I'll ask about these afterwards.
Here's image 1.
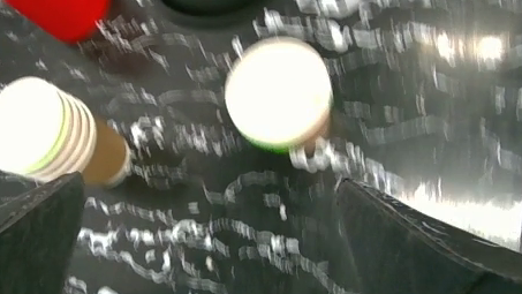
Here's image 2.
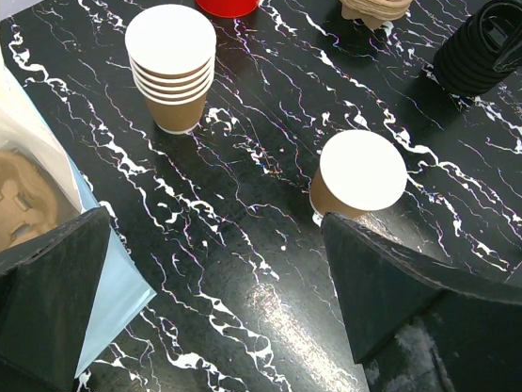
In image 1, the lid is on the left.
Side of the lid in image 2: left.
